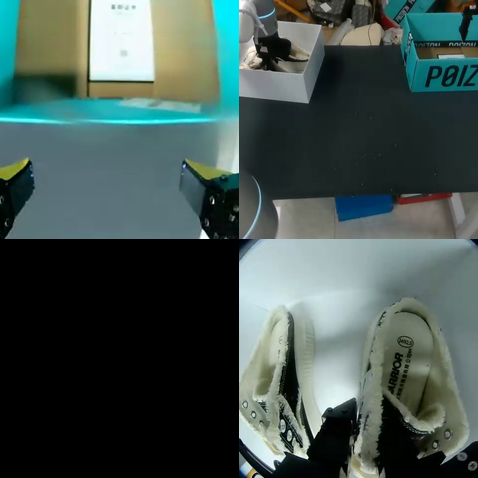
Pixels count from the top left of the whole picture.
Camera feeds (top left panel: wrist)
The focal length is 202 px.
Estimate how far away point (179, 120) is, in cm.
19.2
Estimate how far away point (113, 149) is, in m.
0.35
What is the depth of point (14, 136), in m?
0.35
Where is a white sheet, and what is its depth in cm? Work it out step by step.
Pixel: (120, 38)
Edge pixels: (89, 37), (152, 37)
Size in pixels = 152 - 89 = 63 px
Actual size ≈ 11.2 cm
Distance from the camera = focal length × actual size / size in pixels = 202 × 11.2 / 63 = 35.9 cm
